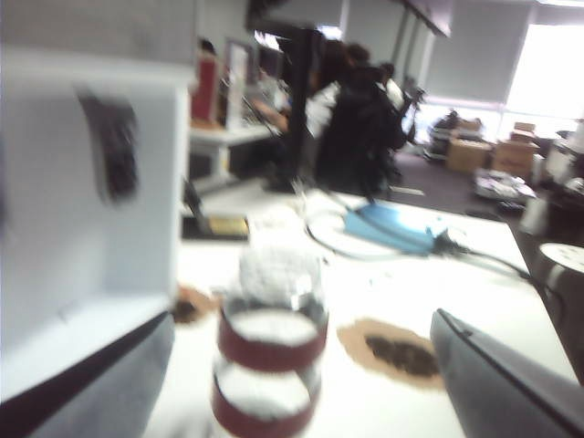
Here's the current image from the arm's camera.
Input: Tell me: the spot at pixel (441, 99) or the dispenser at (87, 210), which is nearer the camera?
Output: the dispenser at (87, 210)
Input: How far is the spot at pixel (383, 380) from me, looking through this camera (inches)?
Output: 13.3in
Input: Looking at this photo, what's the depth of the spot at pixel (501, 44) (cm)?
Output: 414.0cm
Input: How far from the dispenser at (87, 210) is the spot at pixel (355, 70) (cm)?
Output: 187.1cm
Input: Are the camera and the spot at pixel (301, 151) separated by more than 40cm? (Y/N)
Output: Y
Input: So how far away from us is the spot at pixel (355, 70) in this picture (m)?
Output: 1.984m
